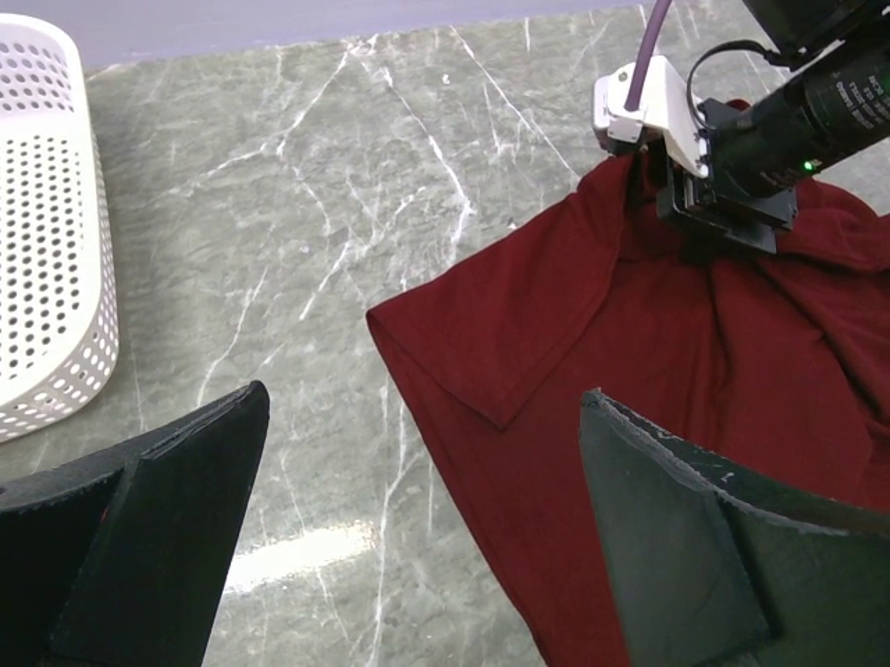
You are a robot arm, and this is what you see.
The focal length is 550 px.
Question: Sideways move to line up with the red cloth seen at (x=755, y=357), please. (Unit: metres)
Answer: right 0.231 metres

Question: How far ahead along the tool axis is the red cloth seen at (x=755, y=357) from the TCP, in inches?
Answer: 6.3 inches

